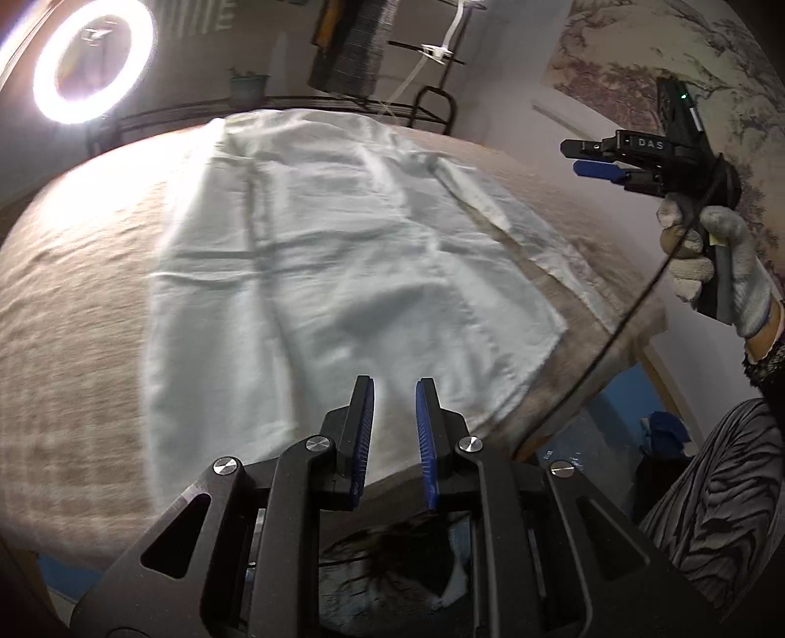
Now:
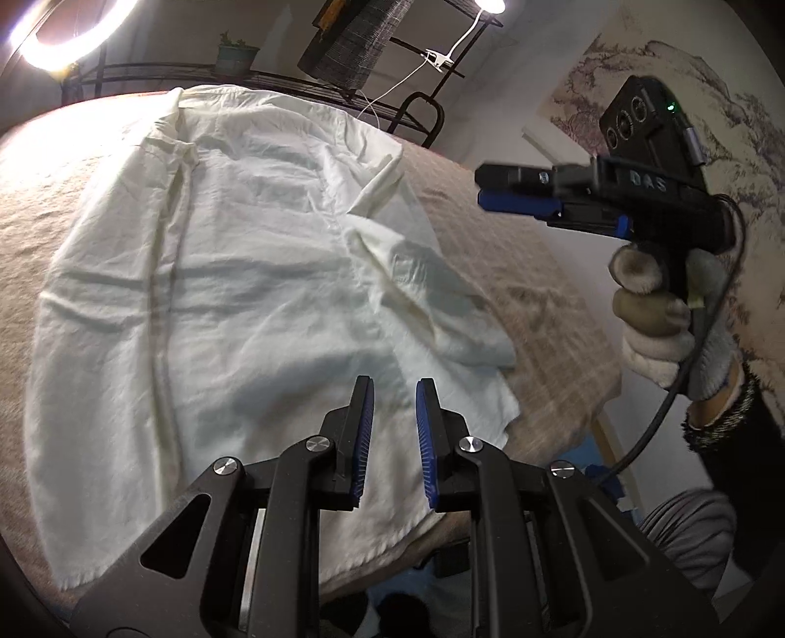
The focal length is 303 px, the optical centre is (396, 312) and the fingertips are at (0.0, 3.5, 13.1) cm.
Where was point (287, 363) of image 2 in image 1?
[375, 295]
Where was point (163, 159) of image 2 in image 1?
[232, 171]
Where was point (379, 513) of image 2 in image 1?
[463, 398]
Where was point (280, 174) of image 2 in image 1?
[333, 172]
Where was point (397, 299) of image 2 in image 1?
[451, 246]
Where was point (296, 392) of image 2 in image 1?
[386, 313]
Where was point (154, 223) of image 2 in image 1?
[244, 215]
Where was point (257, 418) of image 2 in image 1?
[357, 333]
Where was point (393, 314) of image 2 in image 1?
[450, 255]
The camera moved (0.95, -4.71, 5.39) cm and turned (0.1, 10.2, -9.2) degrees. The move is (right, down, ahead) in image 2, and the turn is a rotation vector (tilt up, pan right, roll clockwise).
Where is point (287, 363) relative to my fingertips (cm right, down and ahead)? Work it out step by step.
Same point in image 1: (375, 295)
Lens distortion: small
Without the rotation = (375, 295) rotated by (-0.1, -10.2, 9.2) degrees = (323, 287)
Shift in y = 287 - 363 = -76 px
Pixels from centre = 287 - 312 = -25 px
Depth = (focal length * move down - pixels from centre * move ahead) / shift = (303 * (-4.71) - (-25) * 5.39) / (-76) = (-1427.13 - (-134.75)) / (-76) = -1292.38 / (-76) = 17.0 cm
Right of the camera: about -6.5 cm
Down from the camera: about 3.1 cm
Offset = (right, down, depth) - fingertips = (-6.5, 3.1, 17.0) - (0.0, 3.5, 13.1) = (-6.5, -0.4, 3.9) cm
Would the fingertips close on that exact spot? no
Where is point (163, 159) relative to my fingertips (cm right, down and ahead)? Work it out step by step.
Same point in image 1: (232, 171)
Lens distortion: too large to triangulate
Estimated depth: about 17.8 cm
Right of the camera: about -20.2 cm
Down from the camera: about -13.3 cm
Offset = (right, down, depth) - fingertips = (-20.2, -13.3, 17.8) - (0.0, 3.5, 13.1) = (-20.2, -16.8, 4.7) cm
Would the fingertips close on that exact spot? no
